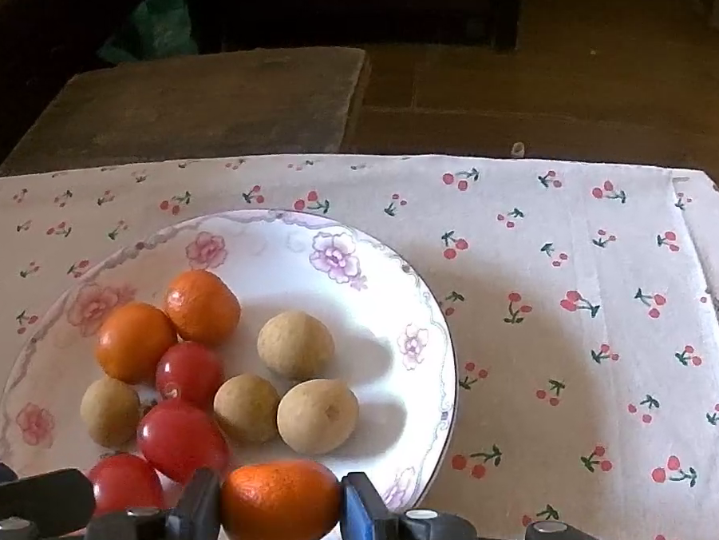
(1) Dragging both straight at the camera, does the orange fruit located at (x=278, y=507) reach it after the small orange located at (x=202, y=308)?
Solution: No
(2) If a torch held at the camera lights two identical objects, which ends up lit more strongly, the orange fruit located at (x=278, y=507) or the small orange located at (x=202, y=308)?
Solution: The orange fruit
